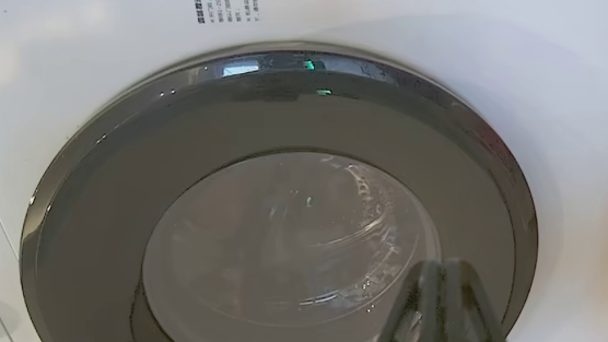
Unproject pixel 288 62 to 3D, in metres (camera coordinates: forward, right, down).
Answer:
(0.428, -0.011, -0.082)

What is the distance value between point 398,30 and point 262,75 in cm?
12.4

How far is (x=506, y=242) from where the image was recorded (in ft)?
1.729

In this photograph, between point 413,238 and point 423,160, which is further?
point 413,238

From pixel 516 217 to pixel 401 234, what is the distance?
125 millimetres

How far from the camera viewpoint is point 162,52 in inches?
18.29

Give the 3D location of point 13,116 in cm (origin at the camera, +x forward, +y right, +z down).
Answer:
(48.8, -22.4, -4.3)

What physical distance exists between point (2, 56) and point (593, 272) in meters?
0.626

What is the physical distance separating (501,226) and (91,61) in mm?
386

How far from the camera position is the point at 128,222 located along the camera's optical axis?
1.667 feet

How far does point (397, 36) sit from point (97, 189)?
0.275 m

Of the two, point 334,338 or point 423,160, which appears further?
point 334,338

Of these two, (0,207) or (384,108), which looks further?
(0,207)

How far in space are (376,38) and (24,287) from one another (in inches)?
14.74

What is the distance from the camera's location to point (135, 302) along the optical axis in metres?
0.557

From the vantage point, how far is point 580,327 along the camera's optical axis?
2.124 ft

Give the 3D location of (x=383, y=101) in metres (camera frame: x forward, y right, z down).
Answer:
(0.447, 0.065, -0.058)

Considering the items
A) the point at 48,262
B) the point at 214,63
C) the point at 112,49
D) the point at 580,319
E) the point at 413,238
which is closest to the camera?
the point at 214,63

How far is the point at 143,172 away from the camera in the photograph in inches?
18.85

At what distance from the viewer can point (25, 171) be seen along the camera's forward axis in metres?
0.508

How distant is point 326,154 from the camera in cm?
52.2

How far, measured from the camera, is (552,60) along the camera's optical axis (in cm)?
47.6

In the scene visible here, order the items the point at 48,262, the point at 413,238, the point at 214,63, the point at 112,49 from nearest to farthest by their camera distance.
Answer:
the point at 214,63, the point at 112,49, the point at 48,262, the point at 413,238
